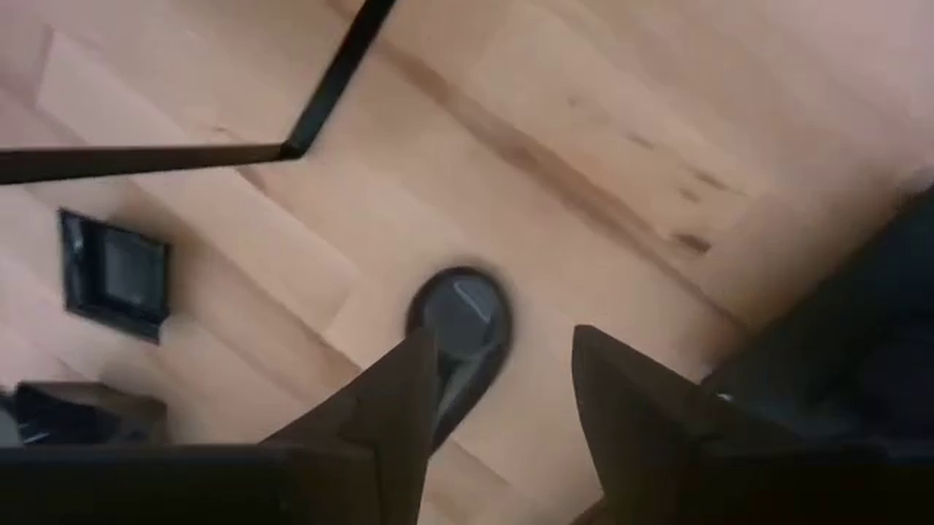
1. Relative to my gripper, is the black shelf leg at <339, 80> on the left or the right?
Left
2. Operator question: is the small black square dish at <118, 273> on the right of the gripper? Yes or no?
No
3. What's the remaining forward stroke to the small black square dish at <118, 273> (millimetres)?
138 millimetres
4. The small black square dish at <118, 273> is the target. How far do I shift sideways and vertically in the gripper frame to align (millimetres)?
196 millimetres to the left, 36 millimetres down
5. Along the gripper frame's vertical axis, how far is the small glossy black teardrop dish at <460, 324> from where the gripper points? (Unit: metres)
0.047 metres down
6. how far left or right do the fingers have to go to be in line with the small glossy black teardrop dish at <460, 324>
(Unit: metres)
0.012 metres to the left
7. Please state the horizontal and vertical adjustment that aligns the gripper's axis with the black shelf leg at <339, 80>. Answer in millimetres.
65 millimetres to the left, 59 millimetres up
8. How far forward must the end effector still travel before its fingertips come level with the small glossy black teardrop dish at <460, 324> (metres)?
0.101 metres
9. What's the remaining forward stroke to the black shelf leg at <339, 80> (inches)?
4.9 inches
